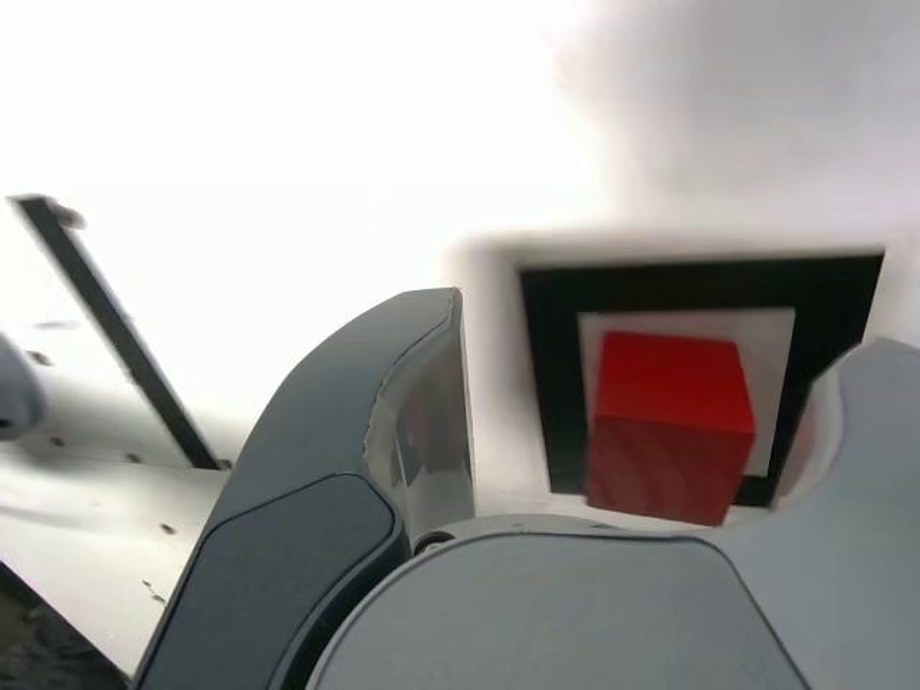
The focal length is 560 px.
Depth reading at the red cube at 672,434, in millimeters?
149 millimeters.
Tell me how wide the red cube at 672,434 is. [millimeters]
40 millimeters.
